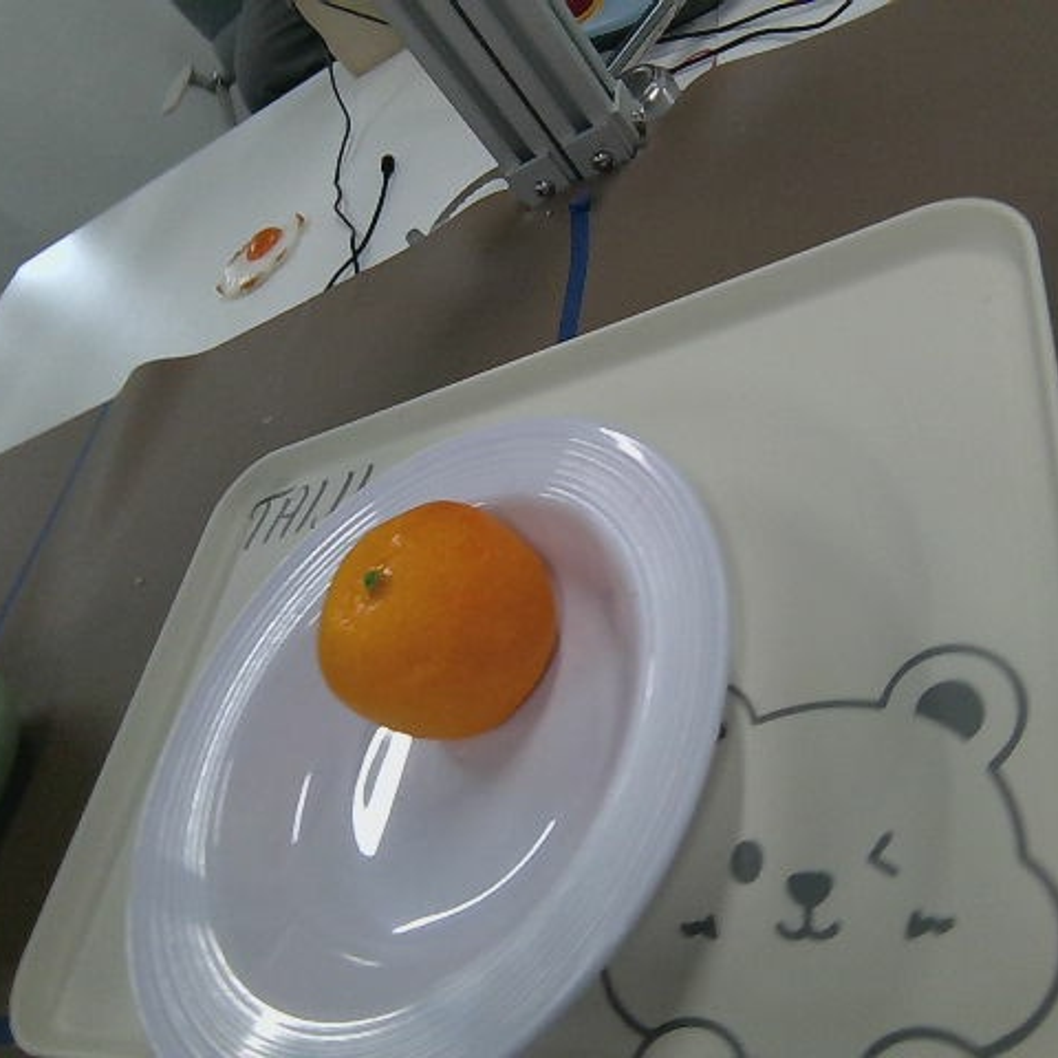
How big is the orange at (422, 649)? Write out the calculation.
Actual size ≈ 7.2 cm
Opposite edges: (379, 722), (500, 520)
Apparent size = √((500 - 379)² + (722 - 520)²) = 235 px
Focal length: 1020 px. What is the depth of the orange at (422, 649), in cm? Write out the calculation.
Depth = focal length · actual size / apparent size = 1020 · 7.2 / 235 = 31.3 cm
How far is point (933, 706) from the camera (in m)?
0.254
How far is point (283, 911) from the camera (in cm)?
33.4
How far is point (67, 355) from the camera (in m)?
1.120
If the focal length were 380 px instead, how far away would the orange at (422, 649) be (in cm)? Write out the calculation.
Depth = focal length · actual size / apparent size = 380 · 7.2 / 235 = 11.6 cm
